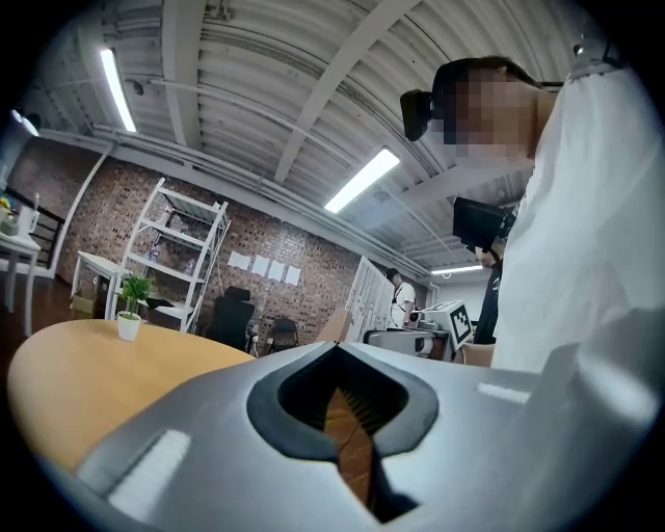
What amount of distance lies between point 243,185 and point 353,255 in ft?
8.661

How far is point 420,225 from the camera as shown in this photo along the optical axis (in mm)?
2896

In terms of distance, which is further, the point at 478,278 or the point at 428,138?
the point at 478,278

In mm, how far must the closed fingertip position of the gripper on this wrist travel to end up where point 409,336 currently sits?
134

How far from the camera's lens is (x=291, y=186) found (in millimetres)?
2681

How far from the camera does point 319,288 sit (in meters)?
3.014

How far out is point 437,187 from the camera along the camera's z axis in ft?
6.023

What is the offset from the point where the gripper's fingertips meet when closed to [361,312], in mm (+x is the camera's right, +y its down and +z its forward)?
(27, 11, 96)

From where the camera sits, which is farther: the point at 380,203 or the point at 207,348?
the point at 380,203

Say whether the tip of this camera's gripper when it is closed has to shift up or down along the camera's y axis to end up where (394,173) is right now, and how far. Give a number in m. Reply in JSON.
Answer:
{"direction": "up", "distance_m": 1.381}

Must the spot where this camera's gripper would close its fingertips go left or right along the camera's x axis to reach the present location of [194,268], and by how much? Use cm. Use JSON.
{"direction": "left", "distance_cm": 186.2}

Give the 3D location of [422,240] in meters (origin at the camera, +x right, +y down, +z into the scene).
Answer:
(2.013, -0.559, 3.335)

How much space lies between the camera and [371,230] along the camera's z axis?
135.81 inches

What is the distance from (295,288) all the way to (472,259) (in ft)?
14.173

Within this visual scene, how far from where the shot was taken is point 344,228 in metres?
2.889

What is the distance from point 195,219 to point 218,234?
480 mm

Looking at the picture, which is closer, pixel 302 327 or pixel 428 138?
pixel 428 138

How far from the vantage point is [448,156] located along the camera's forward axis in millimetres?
1498

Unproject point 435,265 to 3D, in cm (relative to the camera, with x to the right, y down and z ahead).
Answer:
(298.6, 2.3, 419.6)

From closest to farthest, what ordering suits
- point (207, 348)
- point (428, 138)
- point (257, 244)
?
point (207, 348)
point (428, 138)
point (257, 244)

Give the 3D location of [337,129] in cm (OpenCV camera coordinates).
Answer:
(2.3, -160.7, 152.0)

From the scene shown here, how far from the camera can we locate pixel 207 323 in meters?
1.895

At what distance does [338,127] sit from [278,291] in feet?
8.406

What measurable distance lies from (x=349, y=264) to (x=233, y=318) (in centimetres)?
243.3

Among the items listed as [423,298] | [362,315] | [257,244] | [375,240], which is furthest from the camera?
[423,298]

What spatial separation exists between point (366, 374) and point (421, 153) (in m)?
2.376

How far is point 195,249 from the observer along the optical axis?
1953mm
